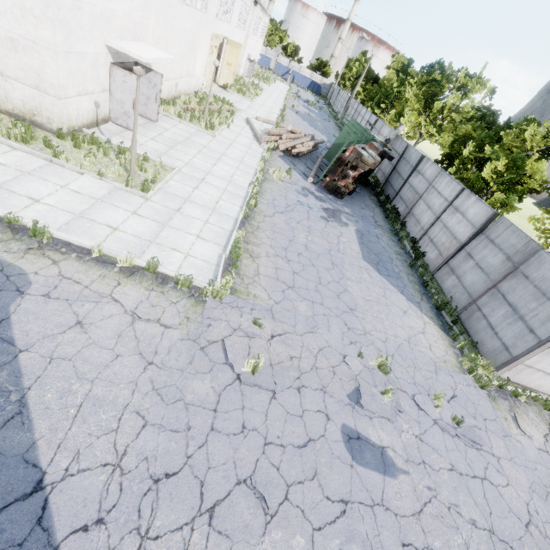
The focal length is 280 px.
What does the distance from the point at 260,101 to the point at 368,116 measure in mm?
12818

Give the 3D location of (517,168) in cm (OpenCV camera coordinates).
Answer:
(1190, -520, 1348)

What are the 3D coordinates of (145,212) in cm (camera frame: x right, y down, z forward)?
(-405, -195, 862)

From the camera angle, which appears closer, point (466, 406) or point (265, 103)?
point (466, 406)

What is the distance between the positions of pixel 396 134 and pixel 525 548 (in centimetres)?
2397

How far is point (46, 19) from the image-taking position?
25.9ft

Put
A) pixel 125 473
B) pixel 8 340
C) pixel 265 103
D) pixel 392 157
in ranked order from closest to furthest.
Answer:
pixel 125 473
pixel 8 340
pixel 392 157
pixel 265 103

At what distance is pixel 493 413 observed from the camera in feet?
26.4

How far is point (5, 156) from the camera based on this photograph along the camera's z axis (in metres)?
8.00

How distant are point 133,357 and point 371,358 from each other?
6.00m

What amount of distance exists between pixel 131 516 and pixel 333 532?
10.3 feet

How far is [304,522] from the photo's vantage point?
14.5 feet

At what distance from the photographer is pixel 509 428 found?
25.8ft

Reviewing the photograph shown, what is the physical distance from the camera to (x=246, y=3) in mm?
27562

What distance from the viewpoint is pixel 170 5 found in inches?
543

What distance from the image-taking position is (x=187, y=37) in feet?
56.0

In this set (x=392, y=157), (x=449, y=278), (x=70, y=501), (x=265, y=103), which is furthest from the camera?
(x=265, y=103)

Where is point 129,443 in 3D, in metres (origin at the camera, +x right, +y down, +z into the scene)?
(-2.28, 2.64, 4.30)

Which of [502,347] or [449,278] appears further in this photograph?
[449,278]

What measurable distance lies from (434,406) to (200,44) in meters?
25.3

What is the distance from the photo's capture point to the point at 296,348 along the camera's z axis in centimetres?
699

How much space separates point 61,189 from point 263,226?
21.0 ft
